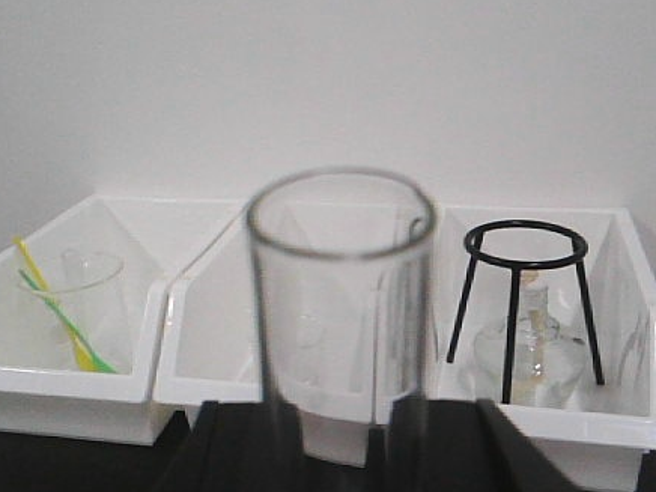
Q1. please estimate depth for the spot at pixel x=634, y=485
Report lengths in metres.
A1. 0.445 m.

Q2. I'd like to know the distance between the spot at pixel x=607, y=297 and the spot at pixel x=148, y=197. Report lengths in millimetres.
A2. 405 mm.

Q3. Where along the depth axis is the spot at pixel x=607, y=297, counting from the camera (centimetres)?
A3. 56.6 cm.

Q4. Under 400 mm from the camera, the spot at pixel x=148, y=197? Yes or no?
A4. No.

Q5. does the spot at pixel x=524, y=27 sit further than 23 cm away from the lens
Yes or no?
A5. Yes.

